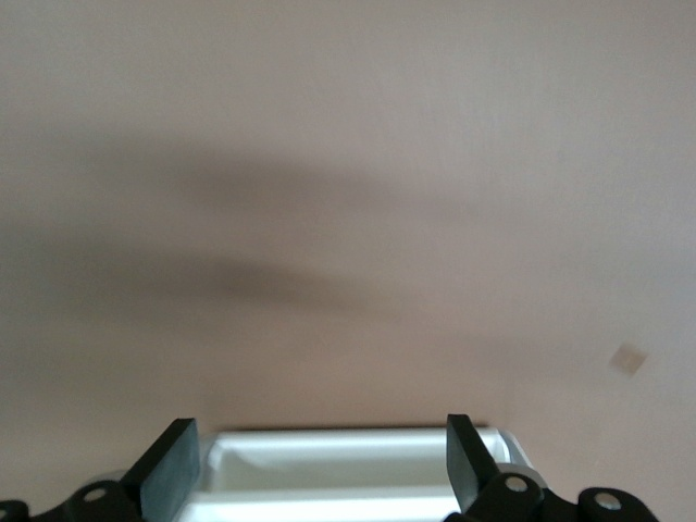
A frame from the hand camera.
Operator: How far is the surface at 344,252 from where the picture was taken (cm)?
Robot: approximately 34 cm
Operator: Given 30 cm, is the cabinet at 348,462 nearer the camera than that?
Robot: no
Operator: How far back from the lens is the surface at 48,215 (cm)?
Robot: approximately 33 cm
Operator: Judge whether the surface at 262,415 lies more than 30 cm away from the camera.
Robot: yes
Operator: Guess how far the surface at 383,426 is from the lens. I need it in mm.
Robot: approximately 389 mm
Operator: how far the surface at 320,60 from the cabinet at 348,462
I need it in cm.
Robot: approximately 33 cm
